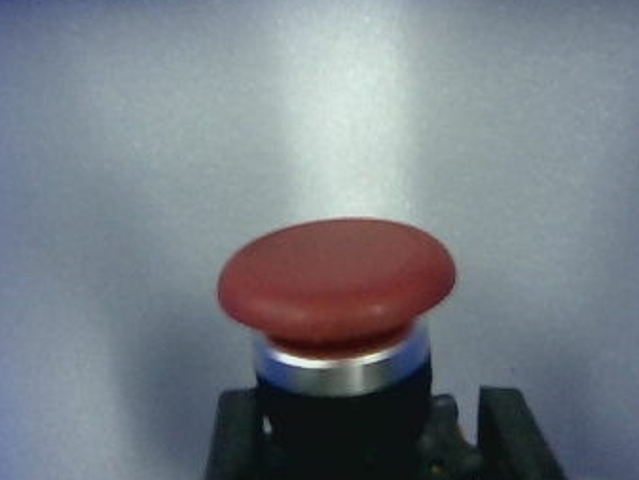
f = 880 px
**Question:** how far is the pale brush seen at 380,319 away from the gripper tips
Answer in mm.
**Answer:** This photo doesn't show any pale brush.

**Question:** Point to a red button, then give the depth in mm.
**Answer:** 334,276, 147mm

